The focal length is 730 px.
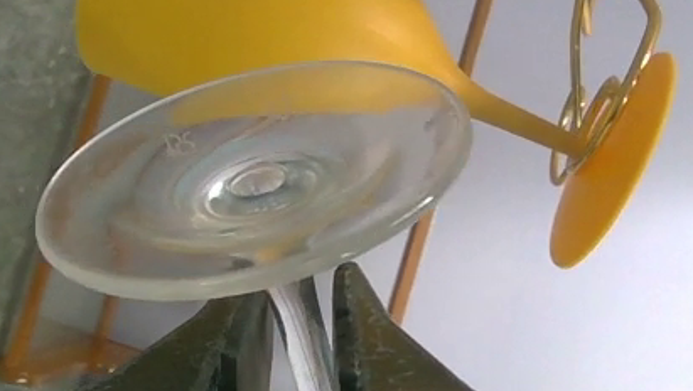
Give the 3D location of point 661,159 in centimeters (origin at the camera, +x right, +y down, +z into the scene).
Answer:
(36.1, -4.2, 83.7)

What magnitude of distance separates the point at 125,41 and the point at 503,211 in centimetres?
67.2

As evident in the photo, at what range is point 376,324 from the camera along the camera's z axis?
105 mm

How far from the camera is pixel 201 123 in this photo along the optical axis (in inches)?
6.04

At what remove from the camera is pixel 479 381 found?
80.4cm

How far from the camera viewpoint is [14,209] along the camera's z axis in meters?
0.53

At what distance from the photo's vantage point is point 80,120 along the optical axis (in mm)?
566

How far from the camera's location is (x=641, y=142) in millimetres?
199

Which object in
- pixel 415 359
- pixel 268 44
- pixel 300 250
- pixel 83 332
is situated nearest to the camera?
pixel 415 359

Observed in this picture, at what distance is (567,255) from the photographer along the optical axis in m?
0.22

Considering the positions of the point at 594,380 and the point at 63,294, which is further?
the point at 594,380

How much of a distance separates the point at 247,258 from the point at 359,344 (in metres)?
0.04

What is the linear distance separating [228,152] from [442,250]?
69.3cm

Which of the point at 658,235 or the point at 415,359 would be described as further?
the point at 658,235

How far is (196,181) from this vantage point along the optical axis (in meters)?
0.15

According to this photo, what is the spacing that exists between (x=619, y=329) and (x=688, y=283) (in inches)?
3.71

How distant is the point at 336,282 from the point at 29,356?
524 mm

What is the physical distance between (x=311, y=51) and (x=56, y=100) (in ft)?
1.29

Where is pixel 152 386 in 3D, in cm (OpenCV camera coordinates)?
(-2.2, 2.2, 8.2)

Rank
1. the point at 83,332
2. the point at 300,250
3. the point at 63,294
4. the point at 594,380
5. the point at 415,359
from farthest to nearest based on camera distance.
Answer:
1. the point at 594,380
2. the point at 83,332
3. the point at 63,294
4. the point at 300,250
5. the point at 415,359

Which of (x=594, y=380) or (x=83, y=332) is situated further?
(x=594, y=380)

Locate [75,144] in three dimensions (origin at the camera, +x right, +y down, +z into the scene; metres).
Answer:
(-0.213, -0.040, 0.565)

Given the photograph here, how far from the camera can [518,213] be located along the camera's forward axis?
0.83 m
